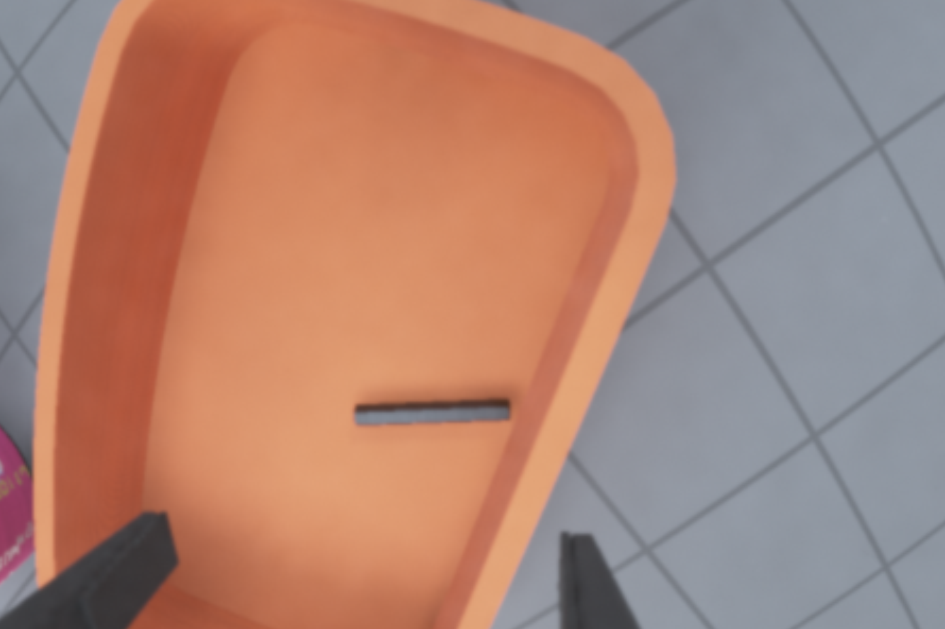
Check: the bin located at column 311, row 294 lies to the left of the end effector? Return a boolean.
true
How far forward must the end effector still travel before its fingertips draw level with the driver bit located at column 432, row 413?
~6.5 centimeters
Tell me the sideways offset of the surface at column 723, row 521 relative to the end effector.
right by 8.7 centimeters
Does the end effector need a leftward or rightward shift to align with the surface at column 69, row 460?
left
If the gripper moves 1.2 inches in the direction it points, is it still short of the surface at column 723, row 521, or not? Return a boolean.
true
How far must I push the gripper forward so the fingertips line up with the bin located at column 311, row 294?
~7.1 centimeters
